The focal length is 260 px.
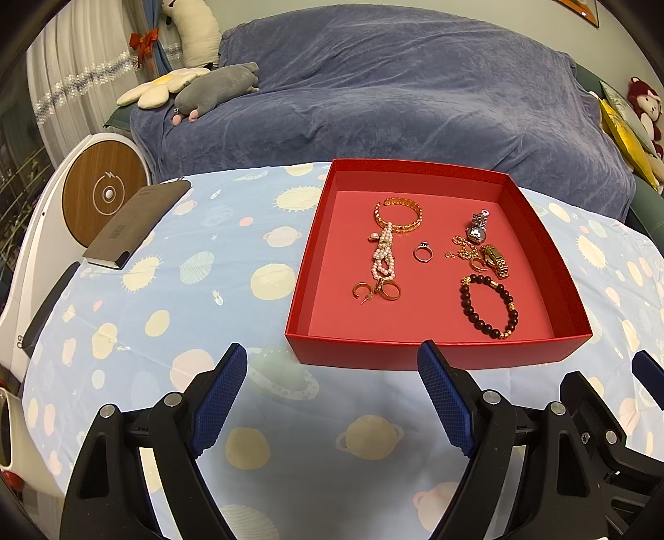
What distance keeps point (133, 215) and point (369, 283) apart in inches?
16.32

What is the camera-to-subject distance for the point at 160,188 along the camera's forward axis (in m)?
0.39

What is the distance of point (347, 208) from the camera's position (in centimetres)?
30.6

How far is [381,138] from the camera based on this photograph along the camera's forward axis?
0.69 meters

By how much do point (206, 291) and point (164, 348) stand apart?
7.5 centimetres

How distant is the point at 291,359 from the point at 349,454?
85 mm

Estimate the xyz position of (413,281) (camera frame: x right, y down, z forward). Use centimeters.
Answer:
(7.4, 0.2, 23.1)

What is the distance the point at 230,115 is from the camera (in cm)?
75.1

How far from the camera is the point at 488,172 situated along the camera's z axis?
272 millimetres

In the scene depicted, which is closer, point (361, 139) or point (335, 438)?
point (335, 438)

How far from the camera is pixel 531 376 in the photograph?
0.16 metres

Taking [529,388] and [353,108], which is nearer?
[529,388]

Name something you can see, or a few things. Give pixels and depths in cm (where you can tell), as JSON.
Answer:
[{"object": "gold bangle", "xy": [398, 215]}, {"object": "beaded bracelet", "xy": [490, 310]}, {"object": "red box", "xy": [404, 354], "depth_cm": 15.5}]

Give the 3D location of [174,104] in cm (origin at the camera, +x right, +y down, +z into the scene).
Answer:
(-71.7, -78.7, 78.8)

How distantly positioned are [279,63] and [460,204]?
4.189 feet

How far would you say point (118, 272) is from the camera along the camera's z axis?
0.28 m

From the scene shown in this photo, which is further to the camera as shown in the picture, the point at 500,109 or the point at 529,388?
the point at 500,109

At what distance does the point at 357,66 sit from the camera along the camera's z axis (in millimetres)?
823
